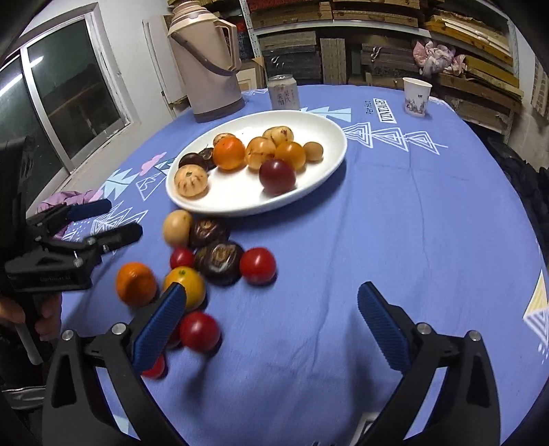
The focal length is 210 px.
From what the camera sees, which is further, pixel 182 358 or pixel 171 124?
pixel 171 124

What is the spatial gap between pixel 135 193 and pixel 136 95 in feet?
4.28

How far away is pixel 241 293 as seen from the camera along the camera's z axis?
174 millimetres

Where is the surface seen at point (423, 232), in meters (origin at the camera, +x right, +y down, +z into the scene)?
(0.153, 0.006, 0.172)

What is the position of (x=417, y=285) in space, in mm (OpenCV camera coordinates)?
(123, 50, 141)

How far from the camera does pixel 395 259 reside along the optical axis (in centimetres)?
16.2

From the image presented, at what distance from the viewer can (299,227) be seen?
8.27 inches

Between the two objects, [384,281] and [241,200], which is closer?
[384,281]

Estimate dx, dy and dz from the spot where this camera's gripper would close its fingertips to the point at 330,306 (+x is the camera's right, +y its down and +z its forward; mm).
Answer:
(45, 26, 21)

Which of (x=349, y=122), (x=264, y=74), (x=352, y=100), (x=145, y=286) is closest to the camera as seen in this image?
(x=145, y=286)

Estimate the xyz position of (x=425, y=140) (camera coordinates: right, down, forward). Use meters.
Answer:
(0.273, -0.151, 0.276)

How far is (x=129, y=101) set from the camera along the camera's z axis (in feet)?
3.37

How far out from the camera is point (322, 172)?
0.789ft

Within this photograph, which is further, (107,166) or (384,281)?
(107,166)

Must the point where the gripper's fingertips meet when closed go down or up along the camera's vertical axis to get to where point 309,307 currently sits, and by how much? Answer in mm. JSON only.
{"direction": "down", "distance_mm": 27}

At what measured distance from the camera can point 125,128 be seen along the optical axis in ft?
3.57

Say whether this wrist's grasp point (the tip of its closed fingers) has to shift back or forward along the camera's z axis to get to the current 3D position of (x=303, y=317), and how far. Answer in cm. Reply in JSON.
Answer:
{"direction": "forward", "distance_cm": 2.0}

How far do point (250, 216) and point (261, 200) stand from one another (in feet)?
0.07

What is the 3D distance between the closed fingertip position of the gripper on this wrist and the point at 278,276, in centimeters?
5.0

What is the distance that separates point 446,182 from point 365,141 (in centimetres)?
14.5

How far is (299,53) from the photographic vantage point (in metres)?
1.03

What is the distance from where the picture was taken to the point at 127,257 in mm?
230

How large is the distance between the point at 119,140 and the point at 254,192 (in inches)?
54.88

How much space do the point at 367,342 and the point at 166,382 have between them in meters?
0.16

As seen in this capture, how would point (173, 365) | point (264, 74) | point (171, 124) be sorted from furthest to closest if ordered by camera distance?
point (264, 74) > point (171, 124) > point (173, 365)

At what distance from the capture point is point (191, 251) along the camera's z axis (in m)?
0.20

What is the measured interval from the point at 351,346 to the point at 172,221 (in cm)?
19.5
